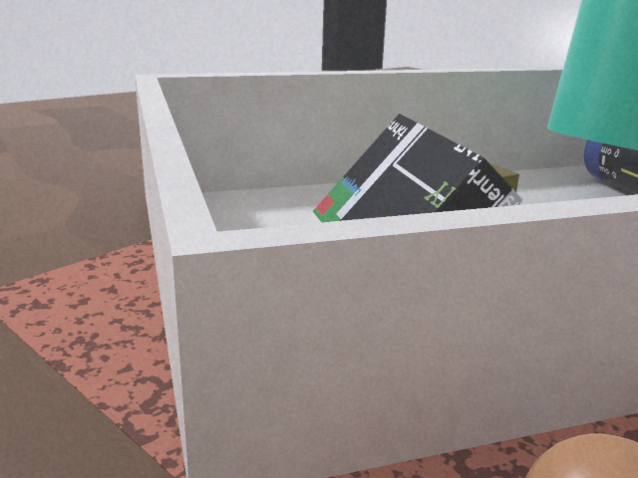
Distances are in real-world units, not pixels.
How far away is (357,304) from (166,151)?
98mm

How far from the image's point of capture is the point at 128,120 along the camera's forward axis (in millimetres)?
584

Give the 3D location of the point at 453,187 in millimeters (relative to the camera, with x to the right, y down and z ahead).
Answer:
(48, -19, 225)

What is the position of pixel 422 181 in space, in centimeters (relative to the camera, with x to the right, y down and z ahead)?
(4.0, -2.2, 24.1)

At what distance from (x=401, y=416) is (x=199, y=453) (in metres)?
0.057

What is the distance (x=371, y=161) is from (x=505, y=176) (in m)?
0.091

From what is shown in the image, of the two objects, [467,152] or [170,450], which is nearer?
[170,450]

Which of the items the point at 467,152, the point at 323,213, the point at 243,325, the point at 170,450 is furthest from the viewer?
the point at 323,213

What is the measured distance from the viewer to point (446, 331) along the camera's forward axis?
172 mm

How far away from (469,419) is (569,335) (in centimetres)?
3.9

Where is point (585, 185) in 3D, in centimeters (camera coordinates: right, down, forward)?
(18.4, -3.7, 42.9)

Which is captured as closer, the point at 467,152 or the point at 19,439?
the point at 19,439

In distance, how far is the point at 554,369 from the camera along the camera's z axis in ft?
0.625

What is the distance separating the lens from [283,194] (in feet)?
1.296

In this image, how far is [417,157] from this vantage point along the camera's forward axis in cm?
25.4

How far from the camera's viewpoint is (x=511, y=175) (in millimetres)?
333

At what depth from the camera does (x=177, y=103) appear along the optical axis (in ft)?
1.210

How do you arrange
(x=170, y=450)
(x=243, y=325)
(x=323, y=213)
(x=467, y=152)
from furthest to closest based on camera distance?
1. (x=323, y=213)
2. (x=467, y=152)
3. (x=170, y=450)
4. (x=243, y=325)

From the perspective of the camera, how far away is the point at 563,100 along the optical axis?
0.329 meters

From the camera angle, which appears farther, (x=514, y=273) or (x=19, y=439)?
(x=19, y=439)

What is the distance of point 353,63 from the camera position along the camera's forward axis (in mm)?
3241

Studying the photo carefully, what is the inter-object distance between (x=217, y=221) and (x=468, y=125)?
7.59 inches

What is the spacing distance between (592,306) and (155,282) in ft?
0.616
